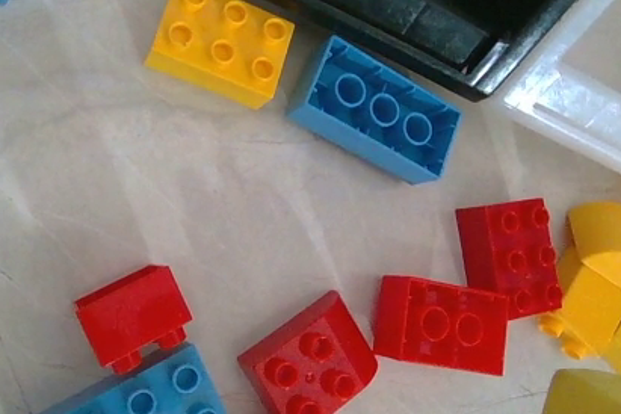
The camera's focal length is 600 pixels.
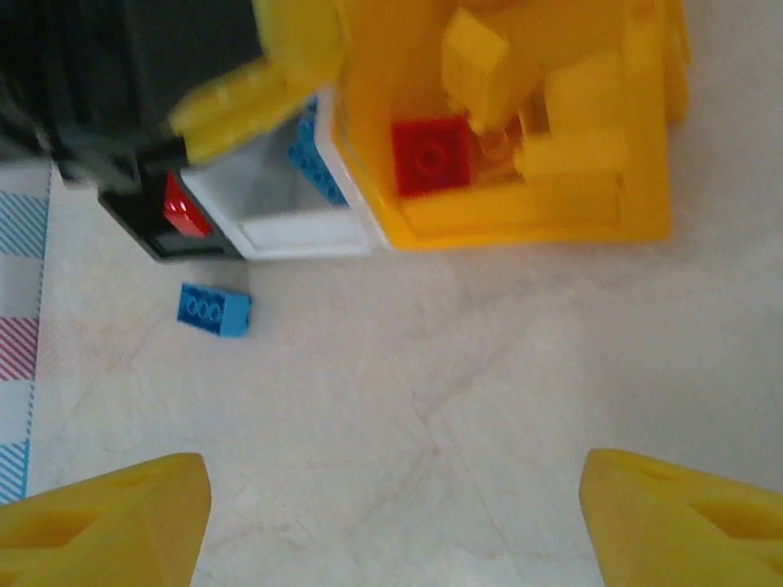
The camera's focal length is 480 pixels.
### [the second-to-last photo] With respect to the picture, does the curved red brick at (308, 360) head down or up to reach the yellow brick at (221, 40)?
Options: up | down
up

